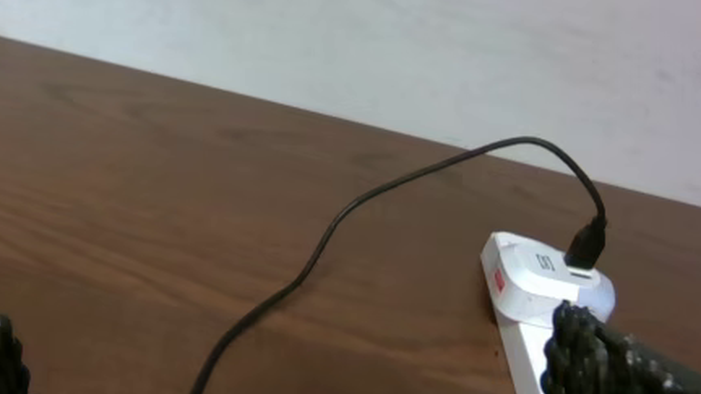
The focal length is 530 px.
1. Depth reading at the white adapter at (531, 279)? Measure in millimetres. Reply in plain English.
319 mm, roughly.
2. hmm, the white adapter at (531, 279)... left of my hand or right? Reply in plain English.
That's right.
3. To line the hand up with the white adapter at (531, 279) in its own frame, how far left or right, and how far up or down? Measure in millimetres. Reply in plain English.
Go 154 mm to the right and 116 mm down.
